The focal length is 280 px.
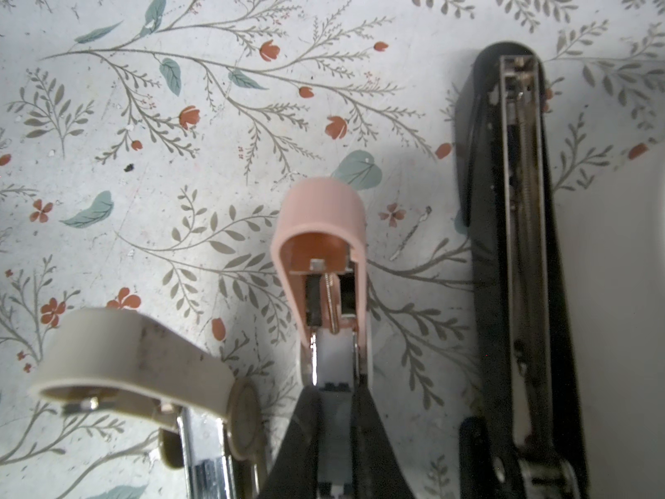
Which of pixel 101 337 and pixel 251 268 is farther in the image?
pixel 251 268

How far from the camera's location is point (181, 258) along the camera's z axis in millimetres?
135

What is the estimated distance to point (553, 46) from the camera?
132mm

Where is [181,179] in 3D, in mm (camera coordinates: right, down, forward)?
(-75, -33, 141)

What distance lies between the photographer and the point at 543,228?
0.095 m

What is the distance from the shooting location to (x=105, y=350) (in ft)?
0.199

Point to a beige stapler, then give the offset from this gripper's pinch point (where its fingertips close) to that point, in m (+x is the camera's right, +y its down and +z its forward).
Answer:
(134, 367), offset (-0.044, -0.024, -0.033)

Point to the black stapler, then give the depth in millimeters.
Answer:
(518, 259), 96 millimeters

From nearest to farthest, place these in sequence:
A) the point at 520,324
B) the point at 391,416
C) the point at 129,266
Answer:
the point at 520,324 < the point at 391,416 < the point at 129,266

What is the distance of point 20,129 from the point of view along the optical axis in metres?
0.154

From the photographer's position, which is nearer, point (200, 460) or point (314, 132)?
point (200, 460)

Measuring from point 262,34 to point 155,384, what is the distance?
0.526 feet

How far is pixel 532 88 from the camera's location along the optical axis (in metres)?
0.099

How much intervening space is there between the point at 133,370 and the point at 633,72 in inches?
8.68

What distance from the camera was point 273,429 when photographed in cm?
12.0

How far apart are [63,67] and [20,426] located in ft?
0.572

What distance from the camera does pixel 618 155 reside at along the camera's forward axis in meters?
0.122

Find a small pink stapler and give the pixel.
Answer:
[319, 225]

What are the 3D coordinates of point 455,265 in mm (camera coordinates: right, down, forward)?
(54, 7, 122)

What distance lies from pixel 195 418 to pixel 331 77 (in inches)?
5.98
